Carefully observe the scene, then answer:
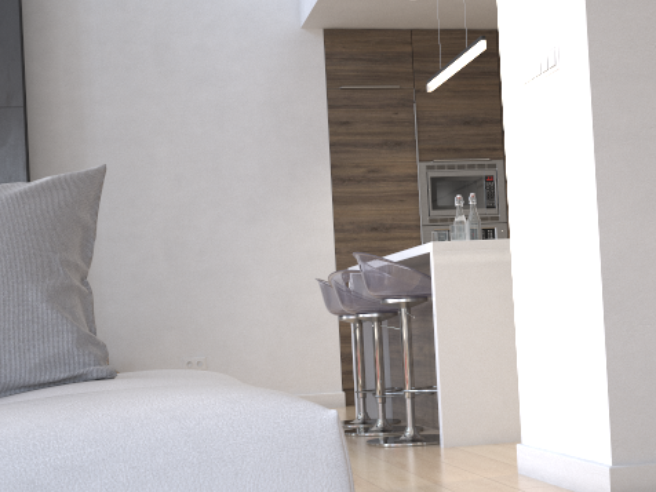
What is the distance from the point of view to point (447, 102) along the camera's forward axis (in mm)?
8264

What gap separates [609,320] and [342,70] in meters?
5.11

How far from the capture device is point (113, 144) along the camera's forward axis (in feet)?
25.8

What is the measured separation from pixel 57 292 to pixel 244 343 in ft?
18.9

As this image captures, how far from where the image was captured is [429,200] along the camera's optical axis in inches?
323

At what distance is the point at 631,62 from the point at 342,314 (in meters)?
3.24

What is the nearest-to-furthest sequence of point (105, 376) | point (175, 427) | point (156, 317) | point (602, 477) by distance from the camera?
point (175, 427) < point (105, 376) < point (602, 477) < point (156, 317)

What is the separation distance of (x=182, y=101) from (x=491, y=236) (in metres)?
2.23

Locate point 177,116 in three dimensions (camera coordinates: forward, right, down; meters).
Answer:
(7.95, -0.96, -0.83)

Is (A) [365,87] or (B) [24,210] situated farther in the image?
(A) [365,87]

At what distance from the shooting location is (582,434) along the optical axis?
346 centimetres

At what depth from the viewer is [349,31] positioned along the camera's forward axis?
819cm

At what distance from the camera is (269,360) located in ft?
26.0

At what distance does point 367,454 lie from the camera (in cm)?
490

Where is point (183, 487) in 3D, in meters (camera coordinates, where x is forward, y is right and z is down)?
(1.50, -0.18, 0.30)

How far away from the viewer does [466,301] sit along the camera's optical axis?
5.04 metres

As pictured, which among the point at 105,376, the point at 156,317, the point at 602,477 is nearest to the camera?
the point at 105,376

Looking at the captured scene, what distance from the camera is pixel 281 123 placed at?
317 inches

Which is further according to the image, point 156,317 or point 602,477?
point 156,317

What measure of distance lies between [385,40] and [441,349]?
369cm

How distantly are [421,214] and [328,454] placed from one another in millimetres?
6666

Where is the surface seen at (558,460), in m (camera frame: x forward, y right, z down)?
(3.61, 0.69, 0.64)

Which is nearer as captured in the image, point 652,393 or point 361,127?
point 652,393
